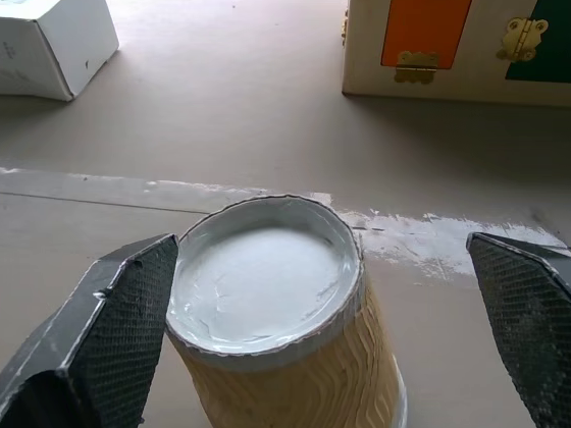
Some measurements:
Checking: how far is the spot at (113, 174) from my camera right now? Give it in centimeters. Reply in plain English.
In this image, the depth of the spot at (113, 174) is roughly 25.6 centimeters.
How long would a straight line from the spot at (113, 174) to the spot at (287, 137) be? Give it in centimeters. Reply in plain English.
The spot at (113, 174) and the spot at (287, 137) are 11.7 centimeters apart.
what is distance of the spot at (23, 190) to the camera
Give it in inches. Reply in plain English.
The spot at (23, 190) lies at roughly 9.8 inches from the camera.
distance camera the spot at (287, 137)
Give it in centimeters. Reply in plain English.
The depth of the spot at (287, 137) is 27.7 centimeters.
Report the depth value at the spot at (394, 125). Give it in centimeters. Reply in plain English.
The distance between the lens and the spot at (394, 125) is 28.1 centimeters.
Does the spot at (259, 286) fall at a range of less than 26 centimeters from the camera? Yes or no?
yes
